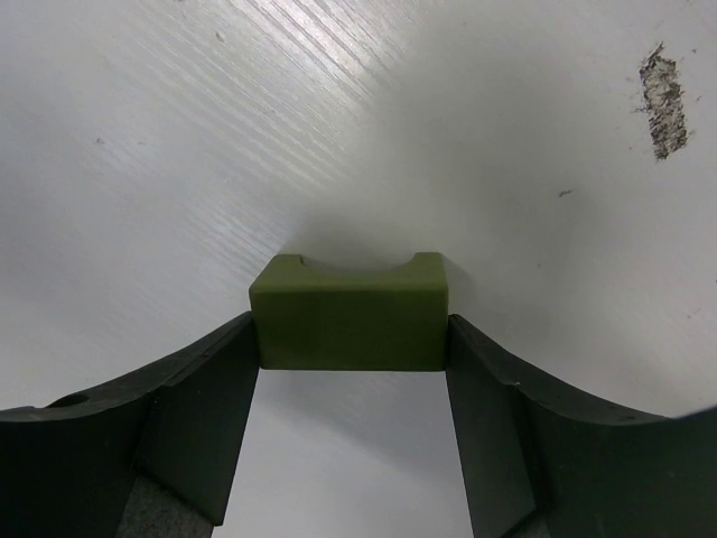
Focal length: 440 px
**Question:** how long the grey scuff is?
**Answer:** I'd say 0.031 meters.

**Question:** Tell me how wide the grey scuff is.
**Answer:** I'd put it at 0.010 meters.

**Question:** How much distance separates the camera from the grey scuff?
**Answer:** About 0.128 meters from the camera.

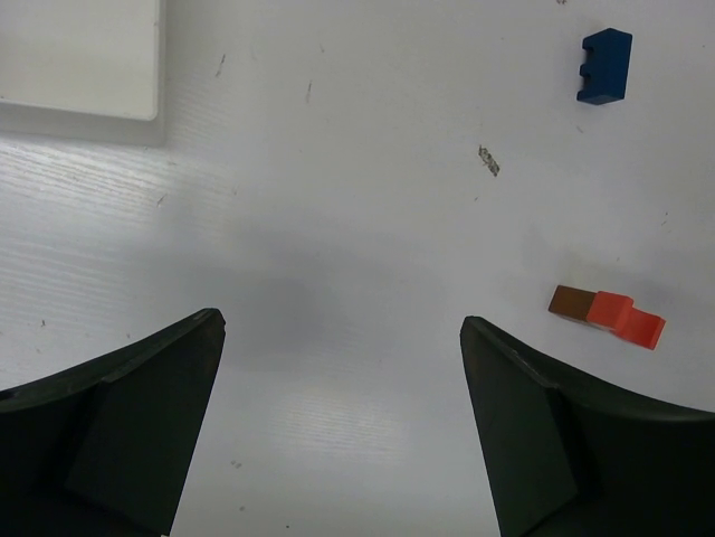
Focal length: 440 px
**Question:** Tell me how wide the brown-orange block at (572,303) is.
**Answer:** I'd put it at 0.030 meters.

**Question:** How much distance separates the camera from the red block at (623,318)?
**Answer:** About 0.366 meters from the camera.

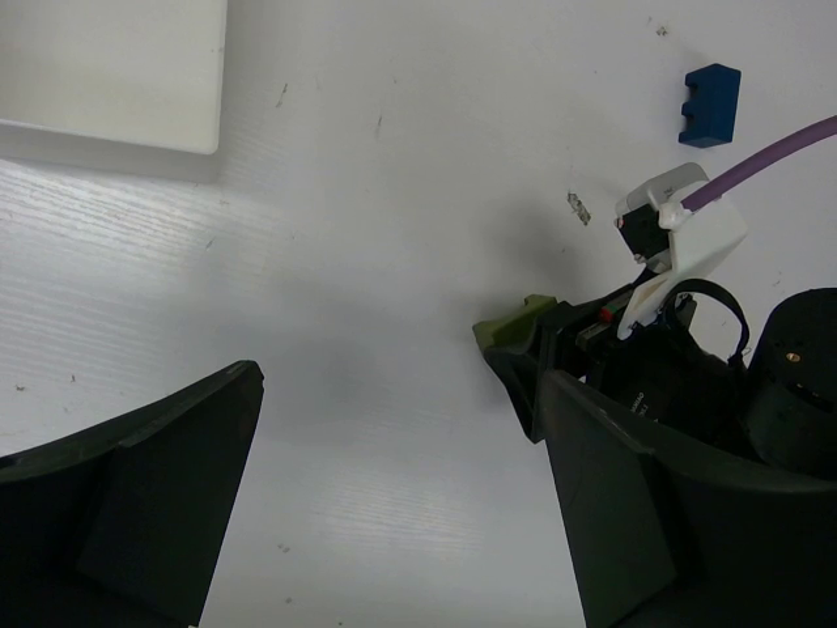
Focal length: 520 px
**Question:** How much distance separates the camera from the white tray?
**Answer:** About 0.284 meters from the camera.

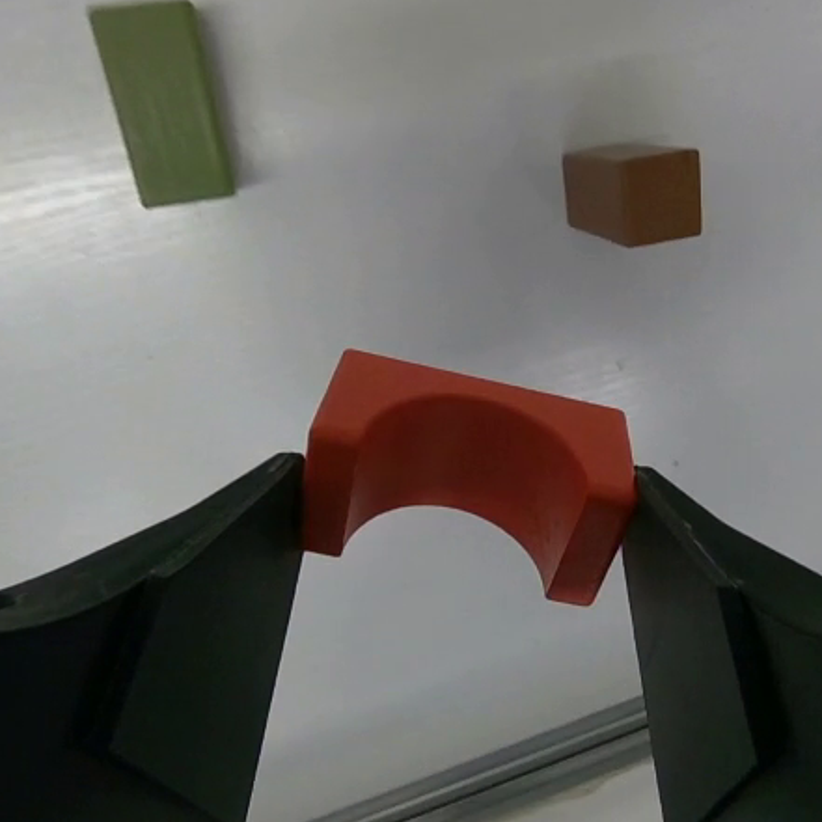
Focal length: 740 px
**Question:** How much distance separates the camera from the olive green flat block at (161,101)?
**Answer:** About 0.229 meters from the camera.

